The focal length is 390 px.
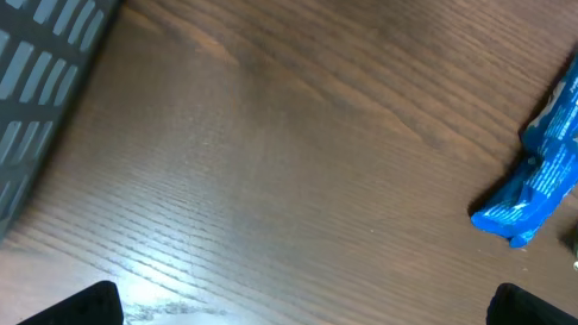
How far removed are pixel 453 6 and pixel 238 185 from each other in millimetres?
227

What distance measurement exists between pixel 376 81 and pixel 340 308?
0.612 ft

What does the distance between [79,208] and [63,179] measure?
0.93 inches

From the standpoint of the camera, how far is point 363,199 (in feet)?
1.019

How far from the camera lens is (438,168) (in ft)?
1.046

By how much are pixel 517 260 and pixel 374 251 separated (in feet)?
0.449

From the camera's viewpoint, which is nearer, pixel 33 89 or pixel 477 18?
pixel 33 89

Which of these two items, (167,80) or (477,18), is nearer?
(167,80)

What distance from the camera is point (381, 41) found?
1.004 feet

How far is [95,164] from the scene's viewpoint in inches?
11.06

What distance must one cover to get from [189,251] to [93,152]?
0.327 feet

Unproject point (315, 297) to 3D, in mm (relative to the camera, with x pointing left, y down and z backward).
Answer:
(-22, 109, -309)

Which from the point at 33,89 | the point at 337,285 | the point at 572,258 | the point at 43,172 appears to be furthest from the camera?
the point at 572,258

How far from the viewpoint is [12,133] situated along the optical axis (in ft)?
0.694

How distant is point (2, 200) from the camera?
23.8cm

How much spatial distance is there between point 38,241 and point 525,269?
0.397m

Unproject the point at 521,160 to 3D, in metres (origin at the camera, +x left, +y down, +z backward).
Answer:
(-0.203, -0.002, -0.329)

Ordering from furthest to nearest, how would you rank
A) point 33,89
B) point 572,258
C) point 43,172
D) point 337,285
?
point 572,258
point 337,285
point 43,172
point 33,89

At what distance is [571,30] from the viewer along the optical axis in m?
0.331

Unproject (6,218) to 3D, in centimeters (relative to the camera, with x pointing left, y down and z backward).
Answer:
(18.6, 3.7, -25.8)

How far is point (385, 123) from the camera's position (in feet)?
1.017

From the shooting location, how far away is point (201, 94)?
289 millimetres

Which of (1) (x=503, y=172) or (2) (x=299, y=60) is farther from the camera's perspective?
(1) (x=503, y=172)
